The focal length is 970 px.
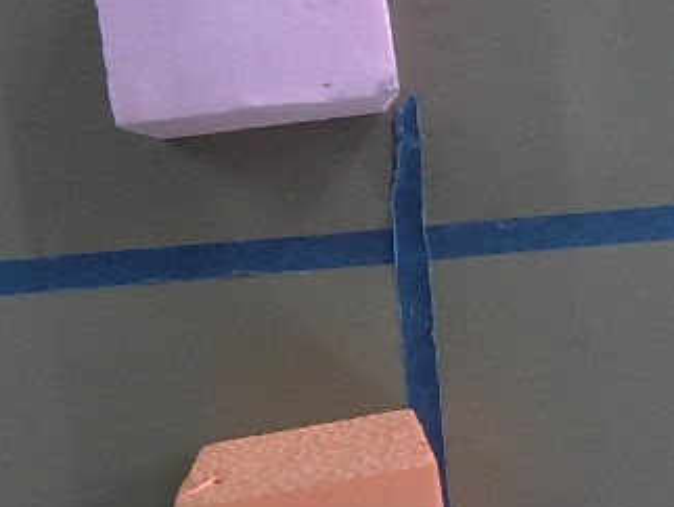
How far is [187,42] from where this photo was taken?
0.683 feet

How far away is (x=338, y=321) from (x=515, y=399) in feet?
0.178

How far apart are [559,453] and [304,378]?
7.5 cm

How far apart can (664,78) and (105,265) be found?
0.537ft

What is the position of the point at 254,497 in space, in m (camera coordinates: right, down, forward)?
(-0.018, 0.052, 0.215)

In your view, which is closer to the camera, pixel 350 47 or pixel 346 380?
pixel 350 47

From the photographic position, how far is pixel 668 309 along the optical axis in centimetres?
27.3

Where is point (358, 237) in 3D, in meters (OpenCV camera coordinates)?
(0.006, -0.004, 0.270)

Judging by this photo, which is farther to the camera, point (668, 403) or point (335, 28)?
point (668, 403)

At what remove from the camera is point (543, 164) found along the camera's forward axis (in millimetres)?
270

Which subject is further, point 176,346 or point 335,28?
point 176,346

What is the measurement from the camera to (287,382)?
272 mm

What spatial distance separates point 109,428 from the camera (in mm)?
272

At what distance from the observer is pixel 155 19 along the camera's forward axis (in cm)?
20.8

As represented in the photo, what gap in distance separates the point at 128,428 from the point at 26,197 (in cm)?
6.8

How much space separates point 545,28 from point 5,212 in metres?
0.157

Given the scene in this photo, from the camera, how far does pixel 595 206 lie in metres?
0.271

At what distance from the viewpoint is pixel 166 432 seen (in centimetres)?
27.2

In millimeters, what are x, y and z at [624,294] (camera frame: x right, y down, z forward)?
(81, 12, 272)

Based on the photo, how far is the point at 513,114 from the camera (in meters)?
0.269

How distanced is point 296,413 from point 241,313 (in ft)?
0.103
